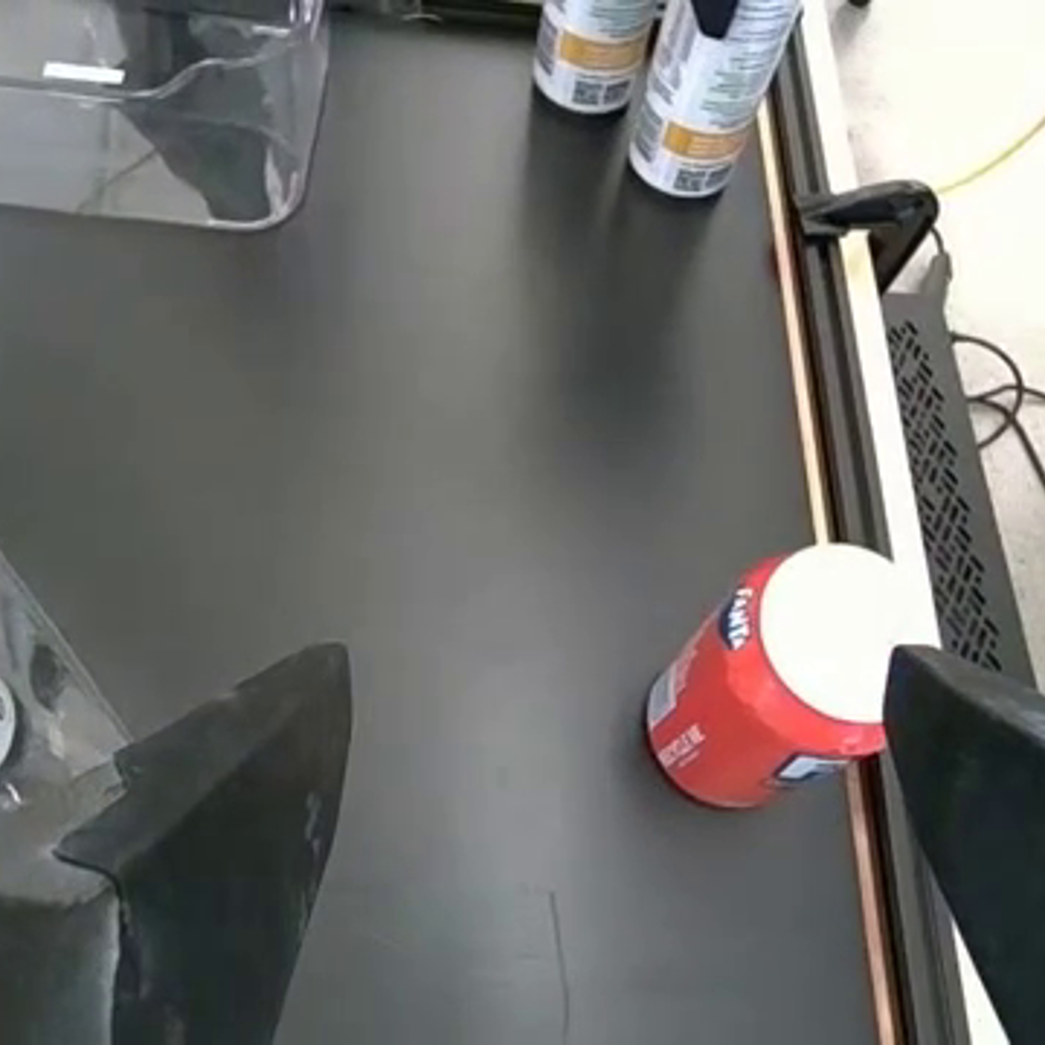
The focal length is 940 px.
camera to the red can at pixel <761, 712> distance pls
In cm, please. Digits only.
27.5
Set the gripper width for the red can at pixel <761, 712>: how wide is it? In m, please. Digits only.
0.062
